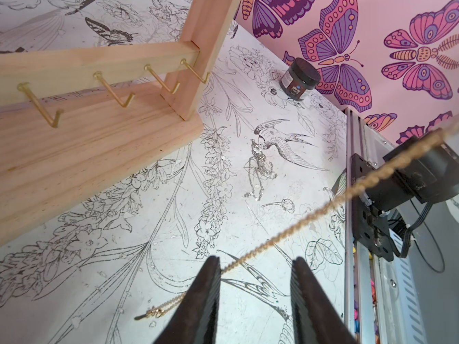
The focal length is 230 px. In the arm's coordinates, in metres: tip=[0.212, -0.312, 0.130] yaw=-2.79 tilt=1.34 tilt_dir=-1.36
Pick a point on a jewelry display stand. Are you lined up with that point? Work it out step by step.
Jewelry display stand: pixel (46, 165)
Spot straight below the gripper: (172, 330)
Gap right in the image ~ -0.124 m
Gap up in the image ~ 0.081 m
Image right, in the arm's axes = (cos(yaw), sin(yaw)) = (cos(-2.79), sin(-2.79)) = (-0.939, -0.344)
Image up, in the arm's axes = (-sin(yaw), cos(yaw)) = (0.344, -0.939)
Move = gap right * image right + gap up * image up = -0.124 * (-0.939, -0.344) + 0.081 * (0.344, -0.939) = (0.144, -0.033) m
Goal = tip + move = (0.212, -0.312) + (0.144, -0.033) = (0.356, -0.345) m
Length of the move = sqrt(0.144**2 + (-0.033)**2) = 0.148 m
Lined up (within 0.02 m)? 0.148 >= 0.02, so no
